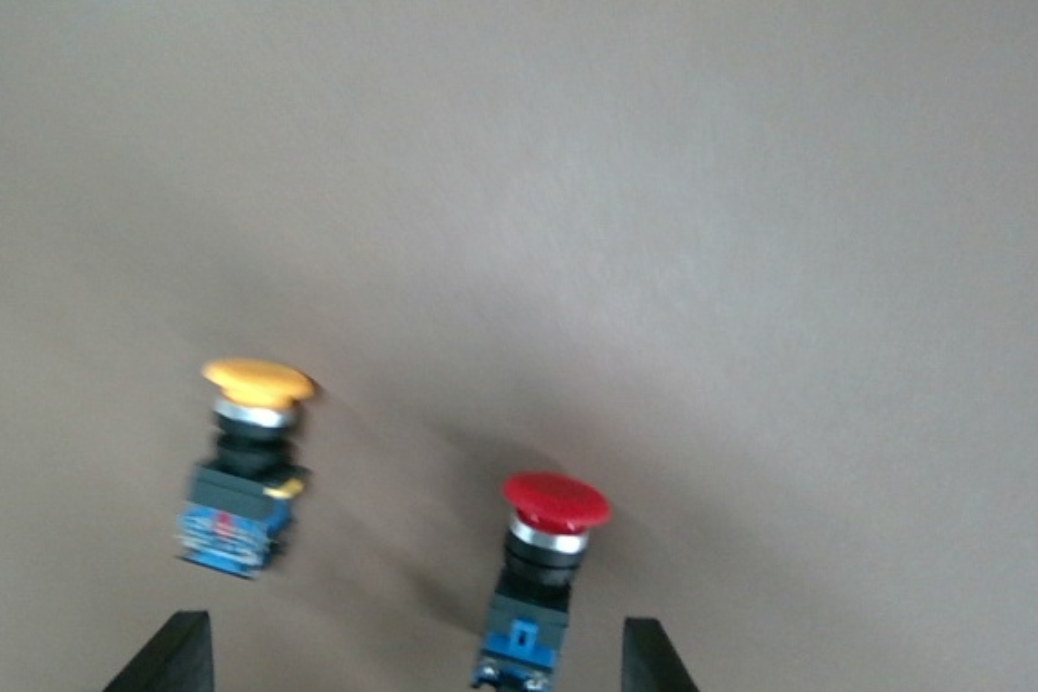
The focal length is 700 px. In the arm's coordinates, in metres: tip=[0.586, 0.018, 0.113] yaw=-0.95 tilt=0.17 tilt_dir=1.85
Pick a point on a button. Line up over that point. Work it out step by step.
Button: pixel (538, 576)
Spot straight below the gripper: (489, 510)
Offset right in the picture: about 0.022 m
Offset up in the picture: about -0.016 m
Picture right, in the arm's axes = (cos(yaw), sin(yaw)) = (cos(-0.95), sin(-0.95)) = (0.582, -0.813)
Picture up, in the arm's axes = (-sin(yaw), cos(yaw)) = (0.813, 0.582)
Move = offset right * picture right + offset up * picture up = 0.022 * (0.582, -0.813) + (-0.016) * (0.813, 0.582) = (0.000, -0.027) m
Goal = tip + move = (0.586, 0.018) + (0.000, -0.027) = (0.586, -0.009) m
Distance to move = sqrt(0.000^2 + (-0.027)^2) = 0.027 m
Lined up to begin with (within 0.02 m)? 0.027 >= 0.02, so no
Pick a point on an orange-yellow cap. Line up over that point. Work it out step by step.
Orange-yellow cap: pixel (256, 383)
Spot straight below the gripper: (489, 510)
Offset right in the picture: about -0.083 m
Offset up in the picture: about 0.054 m
Picture right, in the arm's axes = (cos(yaw), sin(yaw)) = (cos(-0.95), sin(-0.95)) = (0.582, -0.813)
Picture up, in the arm's axes = (-sin(yaw), cos(yaw)) = (0.813, 0.582)
Move = offset right * picture right + offset up * picture up = -0.083 * (0.582, -0.813) + 0.054 * (0.813, 0.582) = (-0.004, 0.099) m
Goal = tip + move = (0.586, 0.018) + (-0.004, 0.099) = (0.582, 0.117) m
Distance to move = sqrt((-0.004)^2 + 0.099^2) = 0.099 m
Lined up to begin with (within 0.02 m)? 0.099 >= 0.02, so no
